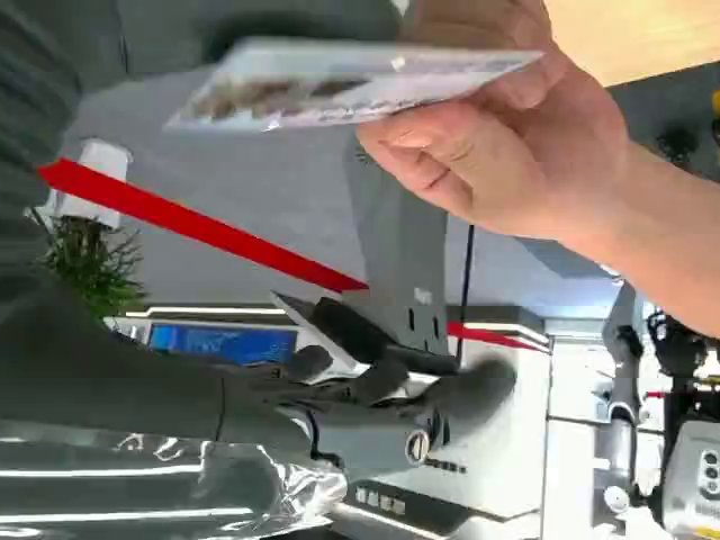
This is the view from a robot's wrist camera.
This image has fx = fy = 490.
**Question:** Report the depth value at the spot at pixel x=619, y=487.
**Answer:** 5.4 ft

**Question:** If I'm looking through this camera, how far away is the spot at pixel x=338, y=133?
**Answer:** 7.1 ft

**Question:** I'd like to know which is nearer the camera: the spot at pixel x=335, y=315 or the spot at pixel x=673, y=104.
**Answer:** the spot at pixel x=335, y=315

